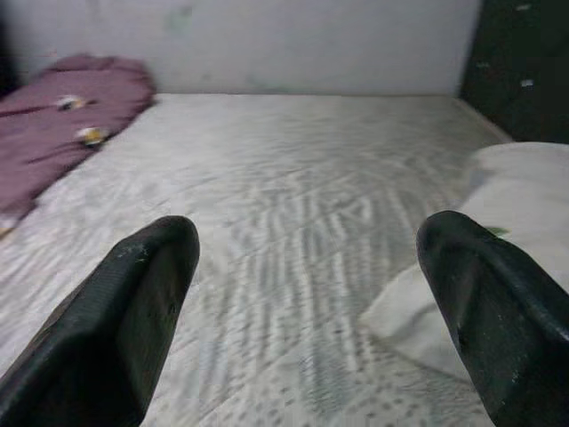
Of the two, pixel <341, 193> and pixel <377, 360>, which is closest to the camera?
pixel <377, 360>
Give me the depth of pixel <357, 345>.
0.503 meters
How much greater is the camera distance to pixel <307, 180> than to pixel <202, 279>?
0.286 meters
